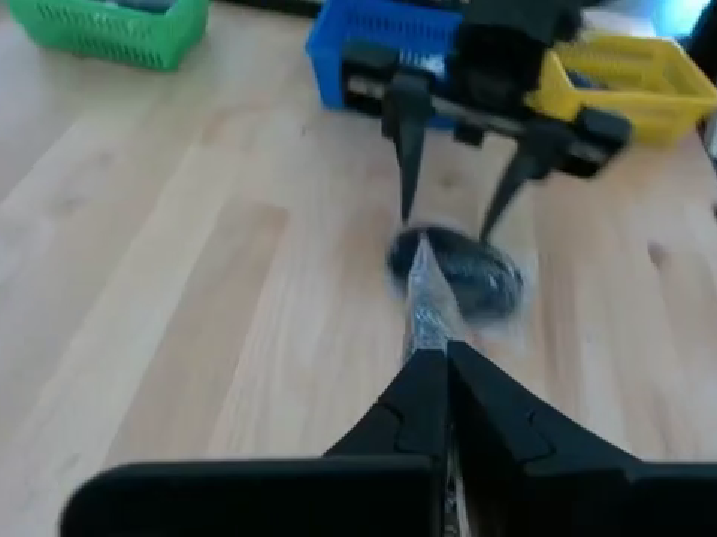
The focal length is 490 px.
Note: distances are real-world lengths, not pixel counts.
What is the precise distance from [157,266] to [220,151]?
115 millimetres

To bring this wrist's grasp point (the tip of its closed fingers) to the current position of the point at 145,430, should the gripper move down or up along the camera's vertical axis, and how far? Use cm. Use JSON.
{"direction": "down", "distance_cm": 6.4}

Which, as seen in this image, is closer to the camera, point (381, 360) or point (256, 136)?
point (381, 360)

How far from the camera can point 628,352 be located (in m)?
0.303

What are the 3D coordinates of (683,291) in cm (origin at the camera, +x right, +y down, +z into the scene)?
(24.0, 1.7, 33.7)

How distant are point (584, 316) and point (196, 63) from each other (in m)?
0.401

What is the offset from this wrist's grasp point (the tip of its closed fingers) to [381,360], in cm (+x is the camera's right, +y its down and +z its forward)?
(-0.5, 3.5, 18.2)

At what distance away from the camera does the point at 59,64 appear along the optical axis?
439 mm

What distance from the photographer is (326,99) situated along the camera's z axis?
0.425 metres

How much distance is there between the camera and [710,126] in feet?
1.473

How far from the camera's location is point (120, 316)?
0.296 meters

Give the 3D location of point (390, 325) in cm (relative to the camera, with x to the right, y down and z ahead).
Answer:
(2.1, 3.6, 30.5)

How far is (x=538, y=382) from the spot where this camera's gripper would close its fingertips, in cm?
20.7

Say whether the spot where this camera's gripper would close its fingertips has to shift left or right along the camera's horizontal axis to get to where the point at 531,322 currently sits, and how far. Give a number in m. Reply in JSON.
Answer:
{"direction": "right", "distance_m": 0.096}

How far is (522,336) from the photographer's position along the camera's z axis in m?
0.305

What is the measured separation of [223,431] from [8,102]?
13.14 inches

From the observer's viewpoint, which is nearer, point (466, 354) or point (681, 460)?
point (466, 354)

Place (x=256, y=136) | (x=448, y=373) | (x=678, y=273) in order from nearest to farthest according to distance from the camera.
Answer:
(x=448, y=373)
(x=678, y=273)
(x=256, y=136)

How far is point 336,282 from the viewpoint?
0.321 meters

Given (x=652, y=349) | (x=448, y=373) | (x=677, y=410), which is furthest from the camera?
(x=652, y=349)

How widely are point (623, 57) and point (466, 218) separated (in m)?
0.282

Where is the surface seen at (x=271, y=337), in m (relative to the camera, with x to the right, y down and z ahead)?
(-0.052, 0.042, 0.295)

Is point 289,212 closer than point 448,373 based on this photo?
No

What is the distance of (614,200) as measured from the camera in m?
0.391

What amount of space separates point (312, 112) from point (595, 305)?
0.921 ft

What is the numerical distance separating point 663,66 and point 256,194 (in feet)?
1.385

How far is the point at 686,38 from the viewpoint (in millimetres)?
489
